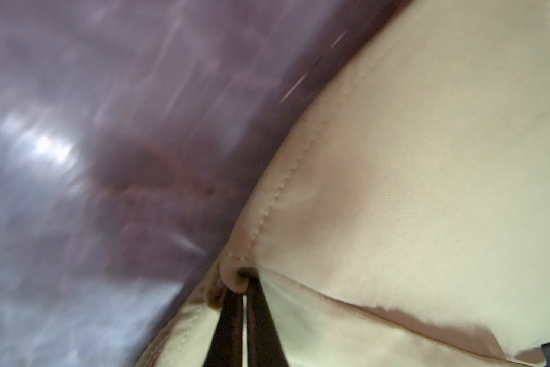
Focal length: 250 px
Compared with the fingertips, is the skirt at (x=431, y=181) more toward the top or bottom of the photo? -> top
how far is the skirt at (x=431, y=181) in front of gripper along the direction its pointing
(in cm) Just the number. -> 1.3
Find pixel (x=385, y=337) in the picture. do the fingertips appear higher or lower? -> higher
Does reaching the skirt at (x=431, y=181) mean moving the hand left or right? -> right
